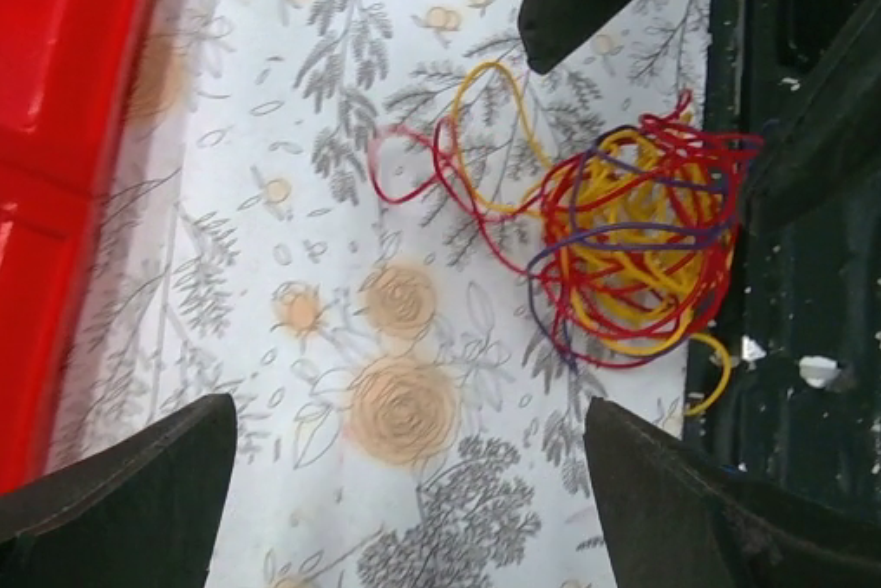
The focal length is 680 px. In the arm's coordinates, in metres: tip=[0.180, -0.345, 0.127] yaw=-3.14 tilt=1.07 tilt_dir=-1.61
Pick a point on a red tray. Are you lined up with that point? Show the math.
Red tray: at (11, 9)
Where the gripper would land if lowered vertically: (393, 434)
Gap right in the picture ≈ -0.154 m
Gap up in the picture ≈ 0.165 m
Picture right, in the arm's axes = (cos(yaw), sin(yaw)) = (cos(-3.14), sin(-3.14)) = (-1.000, -0.002)
Picture up, in the arm's axes = (-sin(yaw), cos(yaw)) = (0.002, -1.000)
Move = gap right * picture right + gap up * picture up = -0.154 * (-1.000, -0.002) + 0.165 * (0.002, -1.000) = (0.154, -0.165) m
Target = tip + move = (0.180, -0.345) + (0.154, -0.165) = (0.334, -0.510) m
Length of the move = sqrt(0.154^2 + (-0.165)^2) = 0.226 m
Lined up (within 0.02 m)? 0.226 >= 0.02, so no
